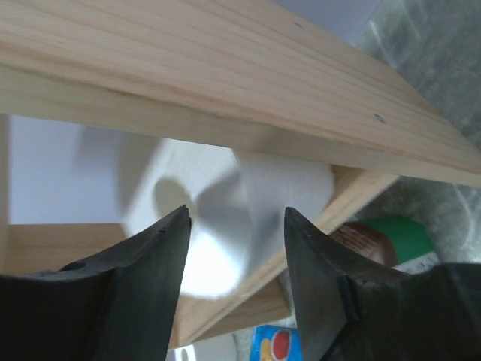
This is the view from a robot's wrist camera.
State the distance between the gripper fingertips and the white paper towel roll at column 236, row 193. roughly 2.3 centimetres
